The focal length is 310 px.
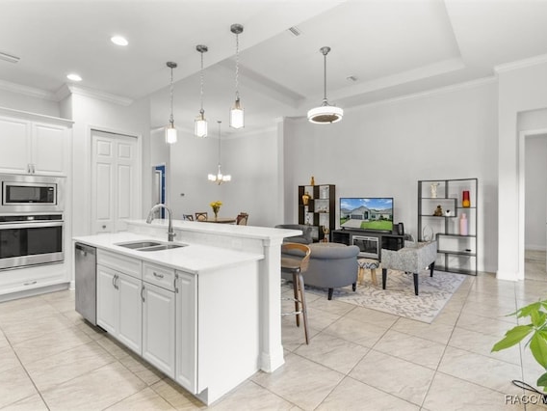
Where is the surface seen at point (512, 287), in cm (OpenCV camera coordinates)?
(337, 115, 437)

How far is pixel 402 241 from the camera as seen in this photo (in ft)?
18.2

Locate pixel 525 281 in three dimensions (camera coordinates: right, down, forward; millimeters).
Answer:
(3782, 1137, 4664)

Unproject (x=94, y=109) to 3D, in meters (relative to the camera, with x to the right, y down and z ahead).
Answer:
(-2.79, -1.49, 4.71)

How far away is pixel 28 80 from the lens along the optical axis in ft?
14.2

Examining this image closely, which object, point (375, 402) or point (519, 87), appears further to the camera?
point (519, 87)

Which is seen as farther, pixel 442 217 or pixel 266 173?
pixel 266 173

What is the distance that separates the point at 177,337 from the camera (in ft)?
6.40

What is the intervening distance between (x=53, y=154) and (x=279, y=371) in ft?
13.9

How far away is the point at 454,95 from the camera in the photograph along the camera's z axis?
5.48 meters

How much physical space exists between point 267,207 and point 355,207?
2995mm

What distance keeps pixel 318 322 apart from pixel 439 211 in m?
3.58

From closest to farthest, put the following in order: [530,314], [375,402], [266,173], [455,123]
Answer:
[530,314] < [375,402] < [455,123] < [266,173]

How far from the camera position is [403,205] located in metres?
6.03

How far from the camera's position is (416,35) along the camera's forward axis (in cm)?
401

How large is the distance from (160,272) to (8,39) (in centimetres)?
336

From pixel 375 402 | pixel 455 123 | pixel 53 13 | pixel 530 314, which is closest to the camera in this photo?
pixel 530 314

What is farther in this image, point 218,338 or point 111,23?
point 111,23

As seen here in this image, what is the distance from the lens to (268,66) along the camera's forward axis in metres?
4.87

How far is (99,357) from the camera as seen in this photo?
2504 millimetres

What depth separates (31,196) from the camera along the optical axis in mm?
4085

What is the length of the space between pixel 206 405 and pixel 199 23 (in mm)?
3336

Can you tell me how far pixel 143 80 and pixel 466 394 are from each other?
16.4ft
